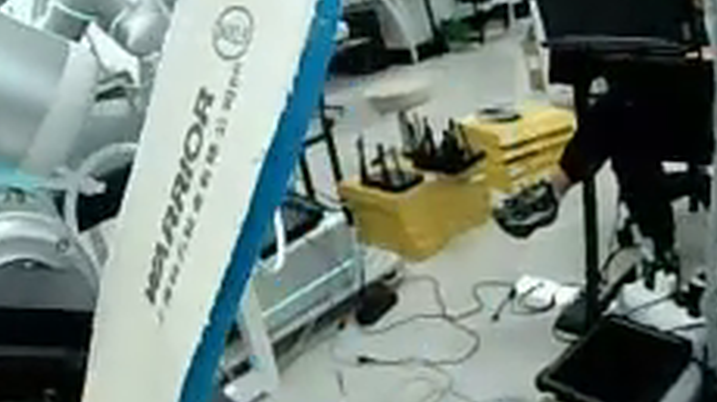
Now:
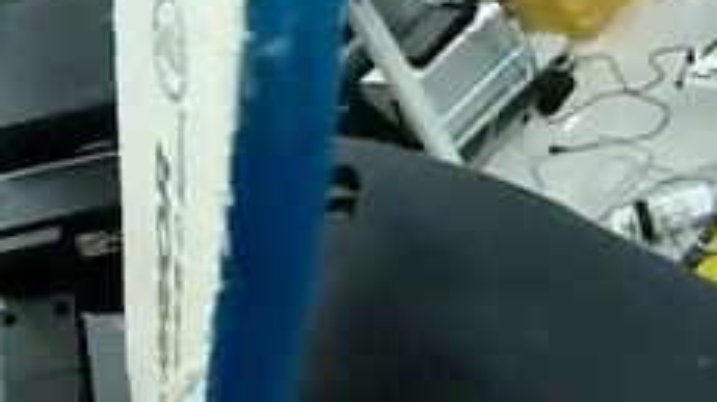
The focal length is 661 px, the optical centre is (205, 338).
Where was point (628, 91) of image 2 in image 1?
[445, 316]
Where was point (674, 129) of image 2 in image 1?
[481, 359]
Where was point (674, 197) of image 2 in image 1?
out of view
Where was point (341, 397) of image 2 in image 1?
out of view
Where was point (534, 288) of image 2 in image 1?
out of view
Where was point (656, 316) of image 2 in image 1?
out of view
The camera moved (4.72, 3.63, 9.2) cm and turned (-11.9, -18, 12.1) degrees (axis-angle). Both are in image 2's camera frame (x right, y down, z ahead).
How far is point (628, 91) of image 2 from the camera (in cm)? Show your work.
Same point in image 1: (445, 316)
Lens distortion: too large to triangulate
Depth ~ 141.3 cm
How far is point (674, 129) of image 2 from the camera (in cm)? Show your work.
Same point in image 1: (481, 359)
Lens distortion: too large to triangulate
Depth ~ 122.0 cm
